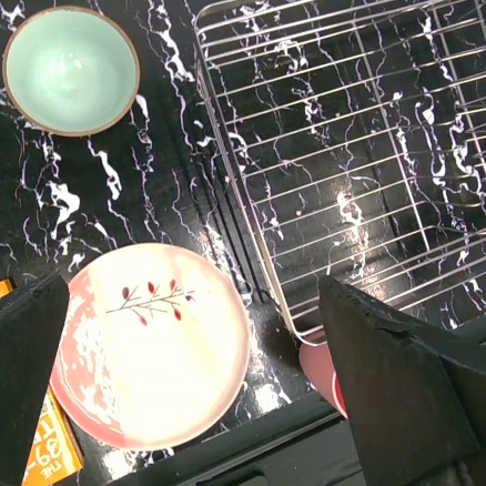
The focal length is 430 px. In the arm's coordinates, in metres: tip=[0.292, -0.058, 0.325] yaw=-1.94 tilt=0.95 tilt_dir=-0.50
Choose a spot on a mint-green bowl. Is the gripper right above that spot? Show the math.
Mint-green bowl: pixel (71, 63)
Where the gripper would land: (144, 263)
Offset right in the picture ~ -0.077 m
Offset up in the picture ~ 0.192 m
Picture right, in the arm's axes = (cos(yaw), sin(yaw)) = (cos(-1.94), sin(-1.94)) = (-0.361, -0.933)
Picture up, in the arm's axes = (-sin(yaw), cos(yaw)) = (0.933, -0.361)
Move = offset right * picture right + offset up * picture up = -0.077 * (-0.361, -0.933) + 0.192 * (0.933, -0.361) = (0.207, 0.003) m
Target = tip + move = (0.292, -0.058) + (0.207, 0.003) = (0.499, -0.055) m
Distance to move = sqrt(0.207**2 + 0.003**2) = 0.207 m
Lined up (within 0.02 m)? 0.207 >= 0.02, so no
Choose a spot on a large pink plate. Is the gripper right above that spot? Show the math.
Large pink plate: pixel (150, 368)
Where the gripper would land: (144, 263)
Offset right in the picture ~ 0.009 m
Offset up in the picture ~ -0.109 m
Picture right, in the arm's axes = (cos(yaw), sin(yaw)) = (cos(-1.94), sin(-1.94)) = (-0.361, -0.933)
Picture up, in the arm's axes = (-sin(yaw), cos(yaw)) = (0.933, -0.361)
Move = offset right * picture right + offset up * picture up = 0.009 * (-0.361, -0.933) + (-0.109) * (0.933, -0.361) = (-0.105, 0.031) m
Target = tip + move = (0.292, -0.058) + (-0.105, 0.031) = (0.187, -0.027) m
Distance to move = sqrt((-0.105)**2 + 0.031**2) = 0.109 m
Lined up (within 0.02 m)? 0.109 >= 0.02, so no
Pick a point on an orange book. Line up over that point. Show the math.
Orange book: pixel (57, 458)
Where the gripper would land: (144, 263)
Offset right in the picture ~ -0.080 m
Offset up in the picture ~ -0.187 m
Picture right, in the arm's axes = (cos(yaw), sin(yaw)) = (cos(-1.94), sin(-1.94)) = (-0.361, -0.933)
Picture up, in the arm's axes = (-sin(yaw), cos(yaw)) = (0.933, -0.361)
Move = offset right * picture right + offset up * picture up = -0.080 * (-0.361, -0.933) + (-0.187) * (0.933, -0.361) = (-0.146, 0.142) m
Target = tip + move = (0.292, -0.058) + (-0.146, 0.142) = (0.146, 0.084) m
Distance to move = sqrt((-0.146)**2 + 0.142**2) = 0.204 m
Lined up to begin with (within 0.02 m)? 0.204 >= 0.02, so no
